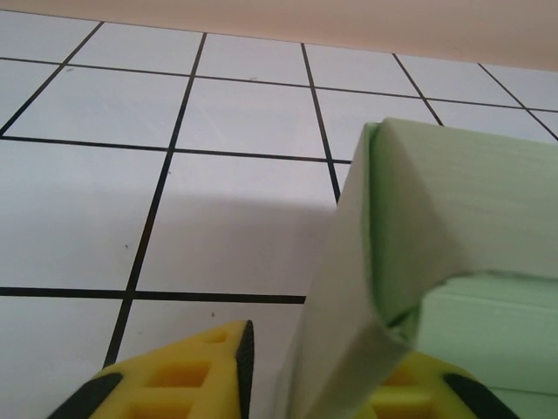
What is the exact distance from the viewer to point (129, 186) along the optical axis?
185 millimetres

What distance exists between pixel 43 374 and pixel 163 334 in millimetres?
40

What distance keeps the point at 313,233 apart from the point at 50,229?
0.126 m

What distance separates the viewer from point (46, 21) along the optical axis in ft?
1.054

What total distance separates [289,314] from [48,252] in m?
0.109

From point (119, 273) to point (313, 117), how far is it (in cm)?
17.4

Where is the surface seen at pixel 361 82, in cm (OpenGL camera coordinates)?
(7.5, 11.6, -30.9)

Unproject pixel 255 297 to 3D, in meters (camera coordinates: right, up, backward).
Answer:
(-0.009, -0.037, -0.148)

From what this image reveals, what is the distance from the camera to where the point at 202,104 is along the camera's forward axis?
252 mm

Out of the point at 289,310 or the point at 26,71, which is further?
the point at 26,71

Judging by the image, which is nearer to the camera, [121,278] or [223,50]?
[121,278]

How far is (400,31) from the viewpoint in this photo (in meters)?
0.387

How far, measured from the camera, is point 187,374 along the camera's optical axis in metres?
0.071

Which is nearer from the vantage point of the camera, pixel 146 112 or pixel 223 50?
pixel 146 112

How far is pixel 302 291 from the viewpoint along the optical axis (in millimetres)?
153

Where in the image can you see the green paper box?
[453,175]

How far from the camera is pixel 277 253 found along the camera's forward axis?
0.543 ft

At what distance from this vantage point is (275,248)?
0.167m
